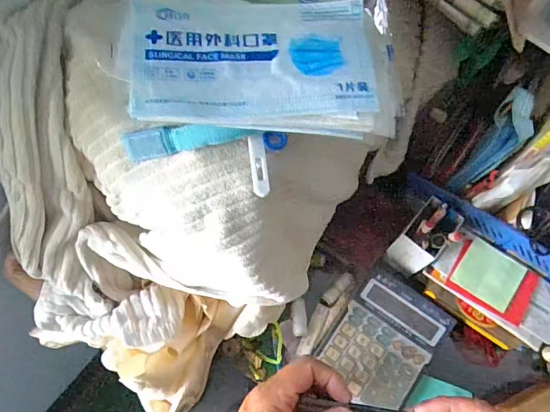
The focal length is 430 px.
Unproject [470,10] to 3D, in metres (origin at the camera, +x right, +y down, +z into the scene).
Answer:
(0.186, -0.186, 0.408)

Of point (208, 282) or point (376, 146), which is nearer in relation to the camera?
point (208, 282)

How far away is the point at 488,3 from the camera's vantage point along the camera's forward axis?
1.356 feet

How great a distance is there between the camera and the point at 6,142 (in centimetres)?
39.1

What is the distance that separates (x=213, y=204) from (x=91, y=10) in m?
0.198

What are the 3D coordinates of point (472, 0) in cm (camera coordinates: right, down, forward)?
(18.9, -19.7, 41.0)

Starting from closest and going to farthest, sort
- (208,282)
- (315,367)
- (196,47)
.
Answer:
(196,47), (315,367), (208,282)

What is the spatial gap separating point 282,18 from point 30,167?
27.6 centimetres

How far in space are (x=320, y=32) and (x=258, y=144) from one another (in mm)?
96

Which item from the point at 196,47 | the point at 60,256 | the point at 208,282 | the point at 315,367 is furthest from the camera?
the point at 60,256

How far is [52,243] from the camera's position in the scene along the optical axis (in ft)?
1.635

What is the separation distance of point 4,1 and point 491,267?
625mm

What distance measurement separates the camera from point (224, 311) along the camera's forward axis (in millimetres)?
544

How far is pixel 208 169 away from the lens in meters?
0.345

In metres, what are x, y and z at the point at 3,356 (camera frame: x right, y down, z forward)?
(-0.562, 0.312, 0.887)

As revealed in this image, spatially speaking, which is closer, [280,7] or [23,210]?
[280,7]

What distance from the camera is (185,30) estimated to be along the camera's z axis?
12.06 inches

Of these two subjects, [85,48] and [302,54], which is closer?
[302,54]

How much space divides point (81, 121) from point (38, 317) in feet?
1.002

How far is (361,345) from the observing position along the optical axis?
597 millimetres

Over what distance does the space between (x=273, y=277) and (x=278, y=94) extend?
239mm

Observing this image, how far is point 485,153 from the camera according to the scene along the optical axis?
541 millimetres

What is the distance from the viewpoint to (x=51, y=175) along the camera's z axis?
0.428 meters
